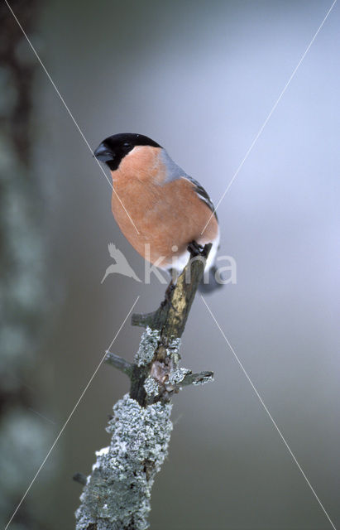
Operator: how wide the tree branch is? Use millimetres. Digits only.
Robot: 37
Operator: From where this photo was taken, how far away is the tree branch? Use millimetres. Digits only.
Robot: 401
